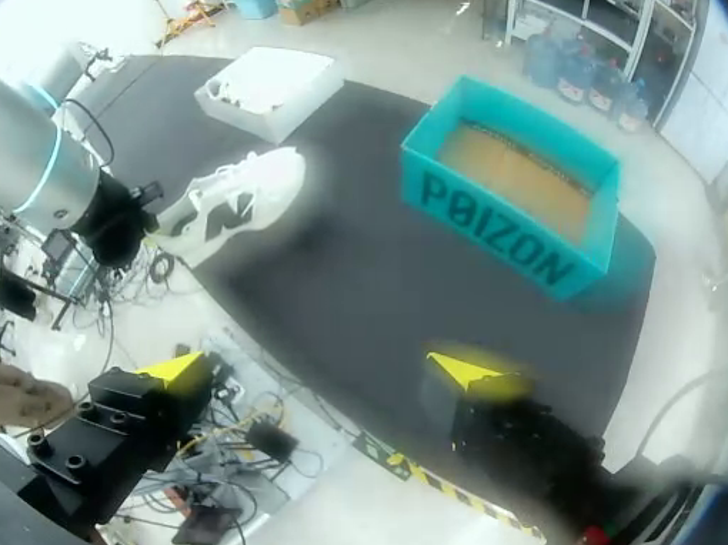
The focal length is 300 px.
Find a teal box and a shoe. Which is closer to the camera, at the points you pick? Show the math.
Teal box: at (560, 266), depth ≈ 37.6 cm
Shoe: at (249, 194), depth ≈ 47.1 cm
Comparison: 37.6 < 47.1
Answer: teal box
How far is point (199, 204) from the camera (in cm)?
44.2
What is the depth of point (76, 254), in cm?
152.2
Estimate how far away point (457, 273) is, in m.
0.516
